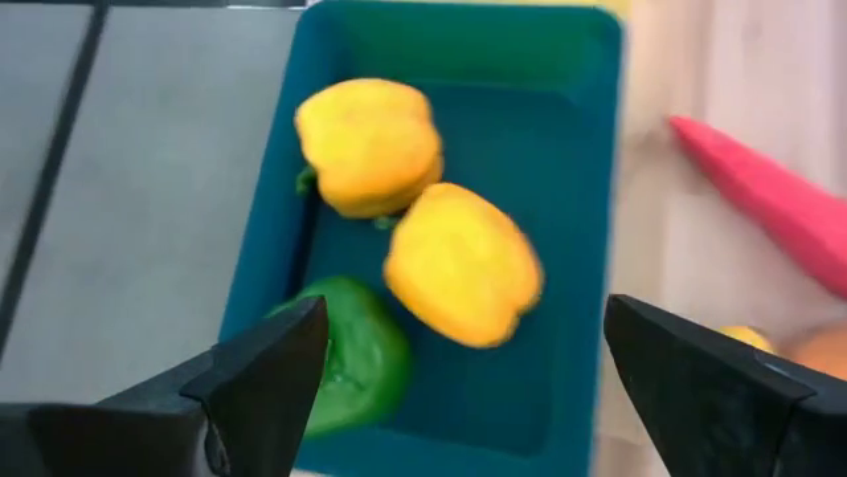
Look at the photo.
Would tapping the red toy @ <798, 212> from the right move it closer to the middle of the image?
yes

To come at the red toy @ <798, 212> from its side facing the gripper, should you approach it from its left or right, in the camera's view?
left

